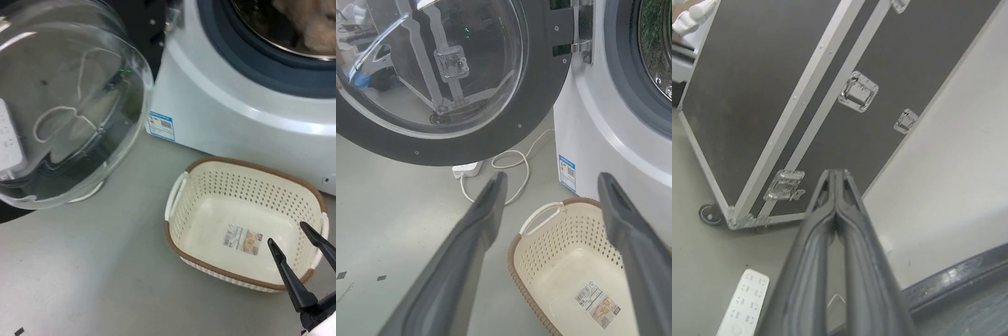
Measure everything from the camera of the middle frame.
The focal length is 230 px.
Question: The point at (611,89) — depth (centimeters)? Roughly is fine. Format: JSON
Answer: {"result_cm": 41}

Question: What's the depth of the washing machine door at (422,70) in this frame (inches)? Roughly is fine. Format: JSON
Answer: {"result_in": 15}

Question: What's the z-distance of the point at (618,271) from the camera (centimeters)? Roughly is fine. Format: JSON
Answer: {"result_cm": 48}

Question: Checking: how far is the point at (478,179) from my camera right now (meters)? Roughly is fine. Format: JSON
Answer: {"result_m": 0.89}

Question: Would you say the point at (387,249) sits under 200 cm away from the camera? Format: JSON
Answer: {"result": true}

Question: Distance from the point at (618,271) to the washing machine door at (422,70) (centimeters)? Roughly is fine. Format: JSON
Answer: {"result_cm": 56}

